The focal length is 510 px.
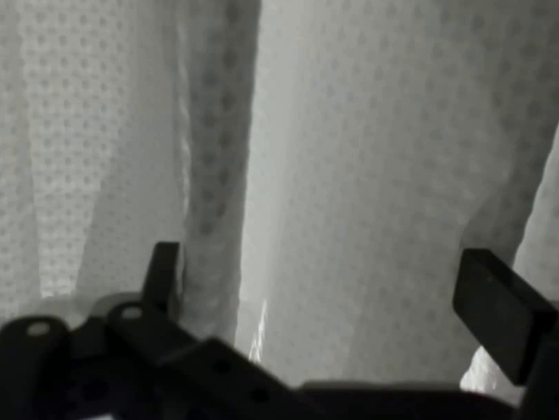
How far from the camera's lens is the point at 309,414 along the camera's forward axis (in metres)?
0.077

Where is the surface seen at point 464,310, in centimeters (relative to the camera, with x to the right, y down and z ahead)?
(5.6, 3.1, 16.2)

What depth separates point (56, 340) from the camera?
0.098m

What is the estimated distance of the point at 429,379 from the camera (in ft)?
0.629

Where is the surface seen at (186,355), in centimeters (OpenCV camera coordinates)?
(-1.7, 2.6, 9.1)

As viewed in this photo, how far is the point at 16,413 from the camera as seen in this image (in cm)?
7.9

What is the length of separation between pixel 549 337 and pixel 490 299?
3.6cm

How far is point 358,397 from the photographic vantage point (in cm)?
9.4

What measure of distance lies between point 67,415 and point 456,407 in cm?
7.9

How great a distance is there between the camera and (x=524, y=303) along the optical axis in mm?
133

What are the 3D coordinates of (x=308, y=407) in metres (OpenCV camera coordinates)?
(0.004, 0.030, 0.079)

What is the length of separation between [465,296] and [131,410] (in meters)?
0.105

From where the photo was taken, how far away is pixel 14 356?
0.092m

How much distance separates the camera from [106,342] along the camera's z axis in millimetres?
106

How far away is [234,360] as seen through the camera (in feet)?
0.298
